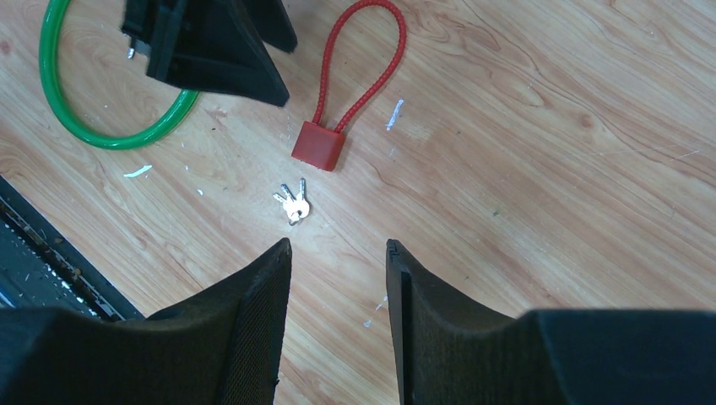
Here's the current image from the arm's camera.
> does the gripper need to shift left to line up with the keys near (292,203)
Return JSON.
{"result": true}
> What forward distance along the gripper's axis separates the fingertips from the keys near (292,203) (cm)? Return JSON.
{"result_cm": 11.5}
